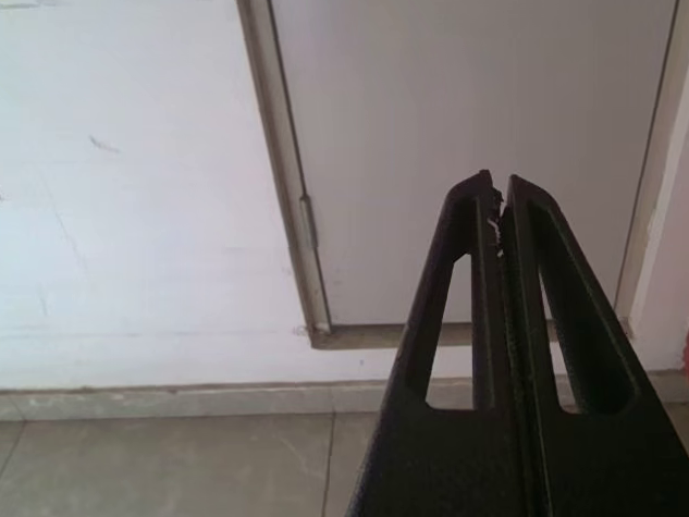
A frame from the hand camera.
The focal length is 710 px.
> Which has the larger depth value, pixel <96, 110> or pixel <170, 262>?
Pixel <170, 262>
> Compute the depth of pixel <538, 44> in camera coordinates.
33.5 in
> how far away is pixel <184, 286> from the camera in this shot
46.1 in
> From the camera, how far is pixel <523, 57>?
34.0 in
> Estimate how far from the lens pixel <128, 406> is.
54.5 in
